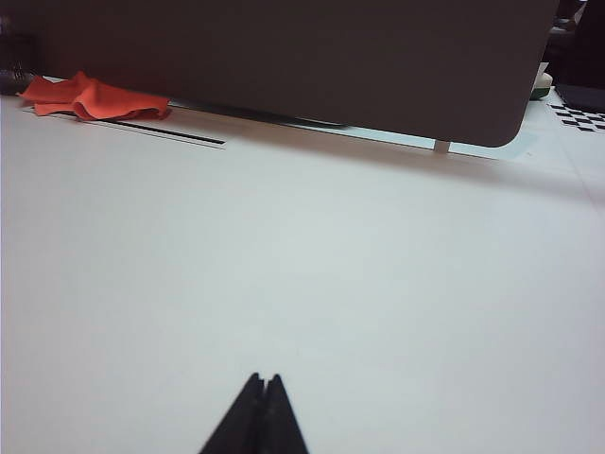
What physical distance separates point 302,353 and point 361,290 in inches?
3.52

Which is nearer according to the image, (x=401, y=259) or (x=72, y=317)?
(x=72, y=317)

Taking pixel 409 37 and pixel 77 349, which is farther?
pixel 409 37

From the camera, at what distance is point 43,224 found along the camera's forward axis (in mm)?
427

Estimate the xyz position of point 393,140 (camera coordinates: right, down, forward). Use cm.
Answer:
(14.4, -14.3, 72.3)

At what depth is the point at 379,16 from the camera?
0.611 m

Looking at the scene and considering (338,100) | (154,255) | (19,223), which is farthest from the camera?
(338,100)

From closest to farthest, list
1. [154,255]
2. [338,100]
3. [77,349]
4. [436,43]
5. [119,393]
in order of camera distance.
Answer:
[119,393] < [77,349] < [154,255] < [436,43] < [338,100]

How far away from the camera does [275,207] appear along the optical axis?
49.0 cm

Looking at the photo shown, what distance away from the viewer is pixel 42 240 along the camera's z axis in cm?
40.3

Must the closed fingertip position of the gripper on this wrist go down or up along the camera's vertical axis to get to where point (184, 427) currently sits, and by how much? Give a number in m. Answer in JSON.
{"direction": "down", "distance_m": 0.079}

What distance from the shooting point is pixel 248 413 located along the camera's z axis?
0.271 ft

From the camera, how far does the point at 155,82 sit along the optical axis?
792 millimetres

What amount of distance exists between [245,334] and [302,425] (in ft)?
0.273

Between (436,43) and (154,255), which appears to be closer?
(154,255)

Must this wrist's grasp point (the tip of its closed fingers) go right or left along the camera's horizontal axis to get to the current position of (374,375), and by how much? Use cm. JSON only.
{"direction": "right", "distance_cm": 5.4}

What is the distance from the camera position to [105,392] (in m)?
0.266

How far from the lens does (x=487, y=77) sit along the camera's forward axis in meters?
0.608

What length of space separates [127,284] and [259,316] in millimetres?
116

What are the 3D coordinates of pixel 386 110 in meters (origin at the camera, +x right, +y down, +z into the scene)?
(0.123, -0.182, 0.678)

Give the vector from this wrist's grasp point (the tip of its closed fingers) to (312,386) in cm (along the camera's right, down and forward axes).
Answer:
(1.2, 6.7, 18.4)

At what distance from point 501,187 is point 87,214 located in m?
0.509

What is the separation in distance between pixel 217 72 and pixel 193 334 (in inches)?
21.67

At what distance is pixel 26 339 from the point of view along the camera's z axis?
0.298 metres

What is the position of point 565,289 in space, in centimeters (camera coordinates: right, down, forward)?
(23.2, 5.8, 38.9)

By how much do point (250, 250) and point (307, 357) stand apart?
0.463 ft

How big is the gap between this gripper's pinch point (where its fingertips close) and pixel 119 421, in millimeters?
199
